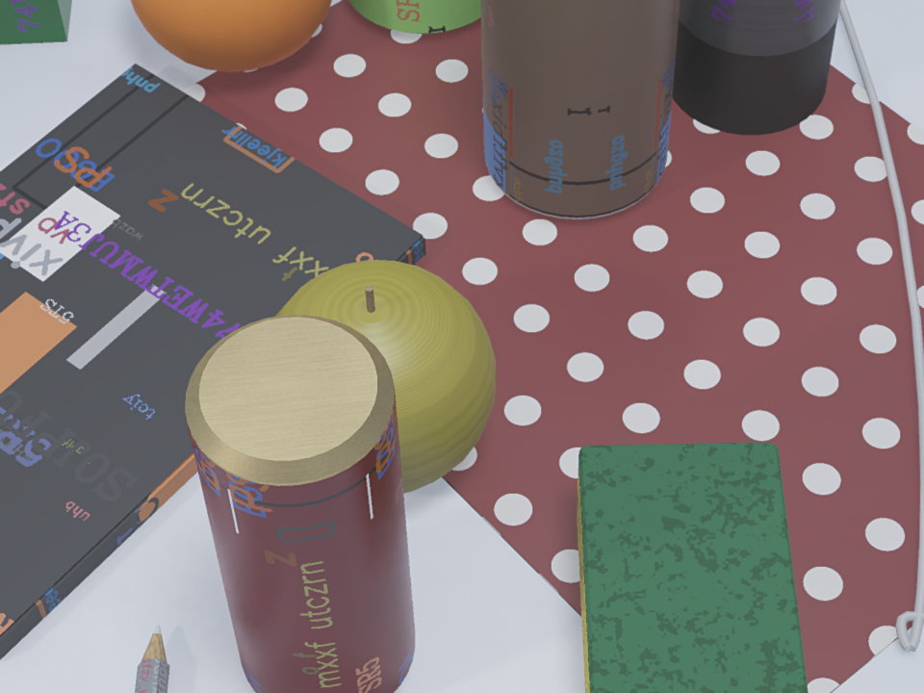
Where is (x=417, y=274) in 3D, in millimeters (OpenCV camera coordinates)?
(-14, -22, 623)

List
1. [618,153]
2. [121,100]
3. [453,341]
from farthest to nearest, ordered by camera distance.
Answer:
[121,100] → [618,153] → [453,341]

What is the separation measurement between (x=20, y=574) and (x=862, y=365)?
28.1cm

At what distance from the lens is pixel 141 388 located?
665 millimetres

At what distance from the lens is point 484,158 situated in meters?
0.737

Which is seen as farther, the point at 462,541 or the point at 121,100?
the point at 121,100

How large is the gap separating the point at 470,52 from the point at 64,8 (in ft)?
0.514

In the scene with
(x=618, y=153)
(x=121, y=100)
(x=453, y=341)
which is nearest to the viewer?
(x=453, y=341)

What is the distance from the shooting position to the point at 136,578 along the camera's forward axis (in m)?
0.633

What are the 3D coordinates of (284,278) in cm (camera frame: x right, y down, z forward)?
(-6.1, -2.3, 69.2)

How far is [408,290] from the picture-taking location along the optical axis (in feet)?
2.015

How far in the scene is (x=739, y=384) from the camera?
67.2 centimetres

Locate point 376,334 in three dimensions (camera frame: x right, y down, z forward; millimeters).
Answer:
(-25, -4, 603)

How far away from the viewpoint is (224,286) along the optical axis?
691 millimetres

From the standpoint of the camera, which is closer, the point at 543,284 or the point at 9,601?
the point at 9,601

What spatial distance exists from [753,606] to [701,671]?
2.6 cm

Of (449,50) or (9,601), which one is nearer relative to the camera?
(9,601)

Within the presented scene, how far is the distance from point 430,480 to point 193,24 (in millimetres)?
203

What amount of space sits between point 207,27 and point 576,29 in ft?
0.495

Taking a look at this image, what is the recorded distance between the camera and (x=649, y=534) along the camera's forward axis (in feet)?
1.955

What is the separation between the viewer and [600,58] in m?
0.651

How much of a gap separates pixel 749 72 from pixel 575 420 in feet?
0.479

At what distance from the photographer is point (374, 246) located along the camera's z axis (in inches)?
27.56
